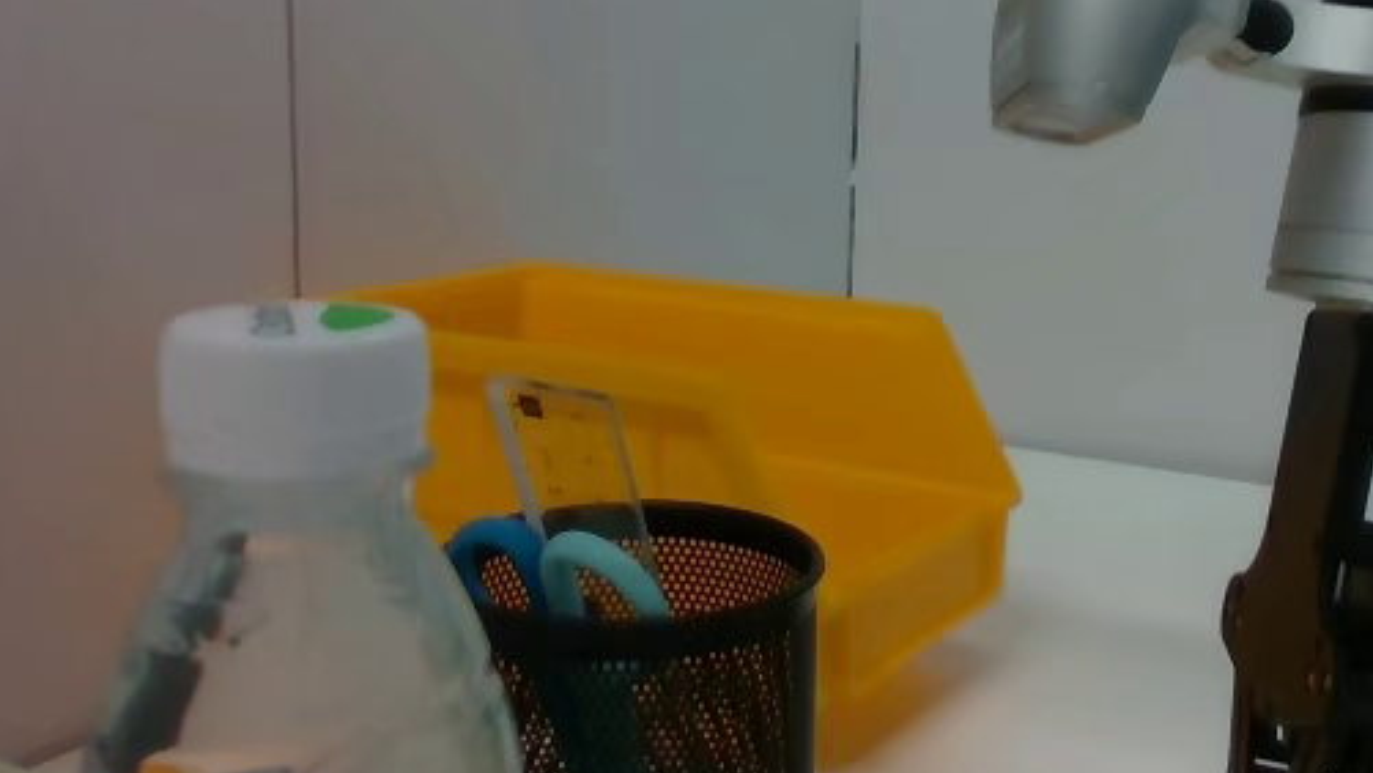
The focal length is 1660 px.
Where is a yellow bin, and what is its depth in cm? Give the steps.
Position in the image: (829, 415)
Opposite edges: (436, 279), (990, 602)
Span in pixels = √((990 − 436)² + (602 − 279)²) = 641 px
Physical span ≈ 23.2 cm
Distance = focal length × physical span / span in pixels = 1660 × 23.2 / 641 = 60.1 cm
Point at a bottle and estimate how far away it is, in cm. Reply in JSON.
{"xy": [302, 760], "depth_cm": 19.8}
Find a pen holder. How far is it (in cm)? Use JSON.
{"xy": [664, 730], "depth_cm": 32.6}
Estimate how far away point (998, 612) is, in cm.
63.2
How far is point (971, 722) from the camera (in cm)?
53.3
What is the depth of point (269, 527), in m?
0.202
